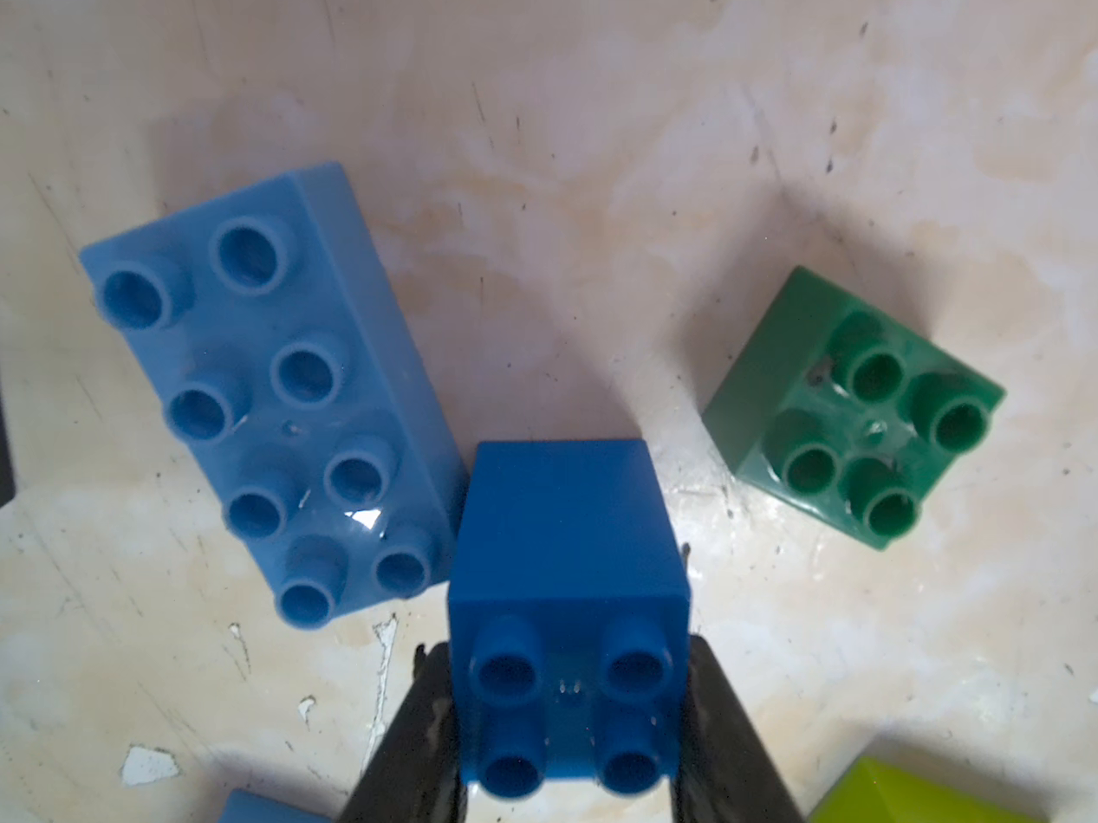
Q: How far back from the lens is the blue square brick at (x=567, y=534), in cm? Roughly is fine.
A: roughly 8cm
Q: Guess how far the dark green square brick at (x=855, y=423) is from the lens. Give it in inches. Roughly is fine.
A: roughly 3in
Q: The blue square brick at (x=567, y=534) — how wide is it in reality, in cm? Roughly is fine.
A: roughly 3cm
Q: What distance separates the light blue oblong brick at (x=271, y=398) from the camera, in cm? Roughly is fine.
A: roughly 8cm
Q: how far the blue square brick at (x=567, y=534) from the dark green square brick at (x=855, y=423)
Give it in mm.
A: roughly 46mm
